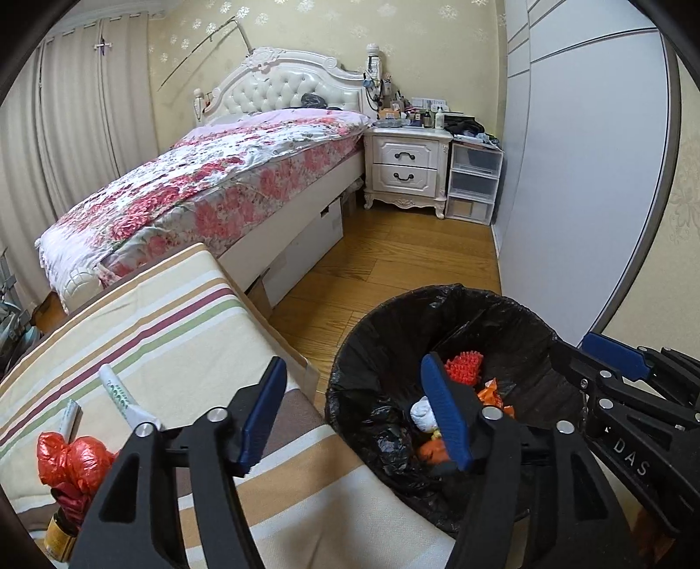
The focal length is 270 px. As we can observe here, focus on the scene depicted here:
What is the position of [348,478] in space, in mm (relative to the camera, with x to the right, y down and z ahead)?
(-3, 91, 110)

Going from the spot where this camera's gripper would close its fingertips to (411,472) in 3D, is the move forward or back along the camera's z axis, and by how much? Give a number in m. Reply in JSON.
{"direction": "forward", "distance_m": 0.061}

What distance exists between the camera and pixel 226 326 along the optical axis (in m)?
0.19

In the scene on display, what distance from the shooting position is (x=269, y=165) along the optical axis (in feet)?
2.55

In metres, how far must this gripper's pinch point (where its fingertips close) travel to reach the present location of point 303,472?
0.06

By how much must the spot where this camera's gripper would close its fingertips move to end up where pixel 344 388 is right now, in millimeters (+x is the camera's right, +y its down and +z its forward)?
(-8, 48, 95)

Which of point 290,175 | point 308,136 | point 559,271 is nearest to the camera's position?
point 559,271

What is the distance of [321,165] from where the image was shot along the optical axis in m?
1.09

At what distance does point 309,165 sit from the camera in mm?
1002

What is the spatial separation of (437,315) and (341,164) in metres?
1.21

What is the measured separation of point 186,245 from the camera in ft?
0.98

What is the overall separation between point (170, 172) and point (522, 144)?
1444 mm

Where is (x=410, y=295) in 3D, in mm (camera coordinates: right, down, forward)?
(66, 2, 309)

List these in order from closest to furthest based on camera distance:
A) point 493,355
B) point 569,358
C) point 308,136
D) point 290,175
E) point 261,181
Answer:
point 569,358 → point 493,355 → point 261,181 → point 290,175 → point 308,136

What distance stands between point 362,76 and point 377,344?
6.424ft

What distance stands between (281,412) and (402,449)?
13.1 centimetres

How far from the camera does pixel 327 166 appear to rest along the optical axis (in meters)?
1.14

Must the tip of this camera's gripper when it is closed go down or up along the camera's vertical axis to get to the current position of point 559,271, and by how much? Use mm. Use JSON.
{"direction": "up", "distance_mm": 90}

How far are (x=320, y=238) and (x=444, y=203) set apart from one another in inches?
33.43

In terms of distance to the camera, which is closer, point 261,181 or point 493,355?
point 493,355

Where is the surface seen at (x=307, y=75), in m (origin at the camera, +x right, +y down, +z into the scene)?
(-0.352, -1.653, 1.508)

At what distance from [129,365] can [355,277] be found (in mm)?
1097

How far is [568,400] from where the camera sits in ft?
0.66

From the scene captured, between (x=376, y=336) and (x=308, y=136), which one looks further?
(x=308, y=136)

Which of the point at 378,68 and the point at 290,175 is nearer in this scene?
the point at 290,175

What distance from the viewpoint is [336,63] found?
1.42 metres

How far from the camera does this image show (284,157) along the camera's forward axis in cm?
83.7
